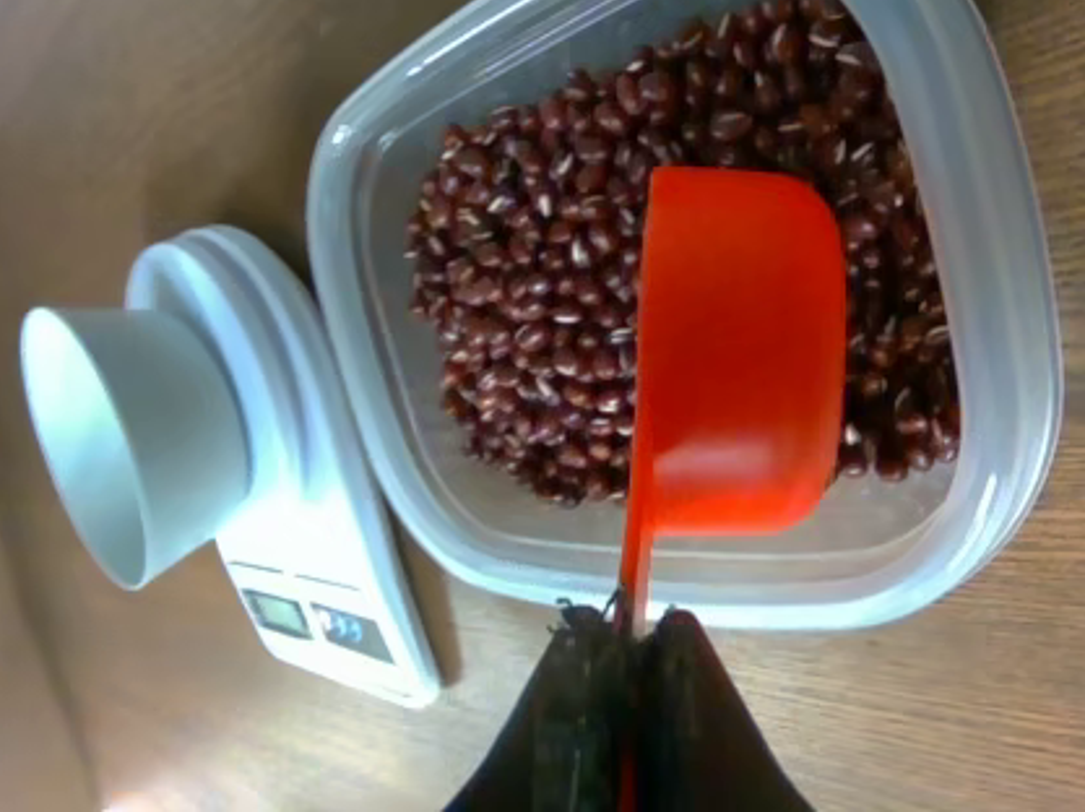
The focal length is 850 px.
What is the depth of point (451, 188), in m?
0.198
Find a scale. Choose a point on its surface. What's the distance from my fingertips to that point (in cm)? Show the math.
Where the fingertips would meet: at (644, 652), depth: about 9.5 cm
Scale: at (308, 553), depth: about 37.3 cm
Forward = object depth - fingertip depth = 37.3 - 9.5 = 27.8 cm
Right of the fingertips: about -14.9 cm
Down from the fingertips: about 5.8 cm
Total distance = sqrt(forward^2 + right^2 + down^2) = sqrt(27.8^2 + (-14.9)^2 + 5.8^2) = 32.1 cm
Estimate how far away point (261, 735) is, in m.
0.548
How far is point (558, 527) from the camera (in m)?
0.198
